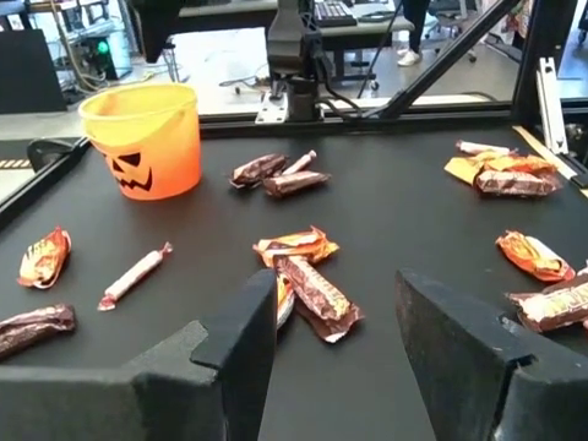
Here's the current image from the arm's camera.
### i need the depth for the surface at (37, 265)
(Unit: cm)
Approximately 38.9cm.

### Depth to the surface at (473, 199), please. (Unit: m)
Approximately 0.467m.

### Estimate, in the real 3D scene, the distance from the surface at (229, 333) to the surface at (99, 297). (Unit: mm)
Approximately 350mm.

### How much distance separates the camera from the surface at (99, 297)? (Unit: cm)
Approximately 37.1cm.

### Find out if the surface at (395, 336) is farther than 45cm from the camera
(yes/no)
No.

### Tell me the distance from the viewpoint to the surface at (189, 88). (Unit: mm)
Approximately 527mm.

